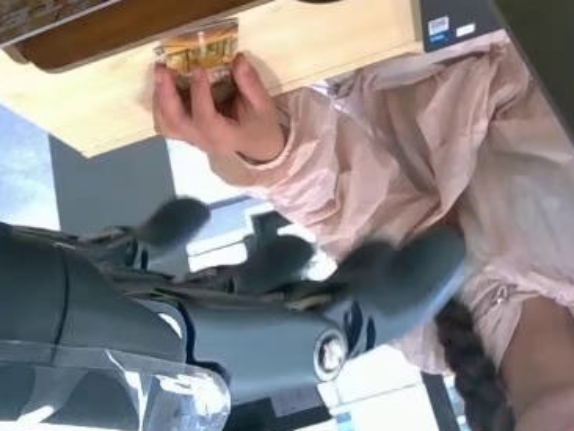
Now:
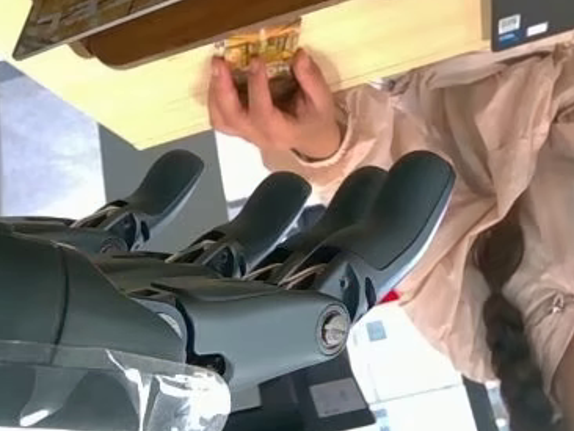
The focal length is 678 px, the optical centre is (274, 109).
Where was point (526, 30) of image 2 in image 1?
[455, 31]
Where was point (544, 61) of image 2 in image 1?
[481, 61]
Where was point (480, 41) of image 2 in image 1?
[413, 43]
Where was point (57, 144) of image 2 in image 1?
[7, 159]
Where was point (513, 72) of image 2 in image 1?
[452, 73]
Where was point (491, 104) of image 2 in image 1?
[432, 104]
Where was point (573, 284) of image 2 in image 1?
[514, 274]
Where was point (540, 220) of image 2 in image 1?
[481, 214]
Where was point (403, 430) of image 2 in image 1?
out of view
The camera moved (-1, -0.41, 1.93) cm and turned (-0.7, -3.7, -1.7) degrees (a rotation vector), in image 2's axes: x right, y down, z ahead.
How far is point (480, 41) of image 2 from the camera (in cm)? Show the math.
Match in image 1: (413, 43)
Lens distortion: small
Corrected for the turn = (413, 43) rotated by (0.7, 3.7, 1.7) degrees = (462, 38)
Parallax in x = 462 - 480 = -18 px
Pixels from centre = 462 - 274 = 188 px
Depth = (focal length · move right - pixels from centre · move ahead) / parallax = (678 · (-1) - 188 · 1.93) / (-18) = (-678 - 362.84) / (-18) = -1040.84 / (-18) = 57.8 cm
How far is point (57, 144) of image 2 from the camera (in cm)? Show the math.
Match in image 1: (7, 159)
Lens distortion: small
Corrected for the turn = (7, 159) rotated by (0.7, 3.7, 1.7) degrees = (55, 143)
Parallax in x = 55 - 57 = -2 px, too small to triangulate
Estimated depth ≈ 245.8 cm
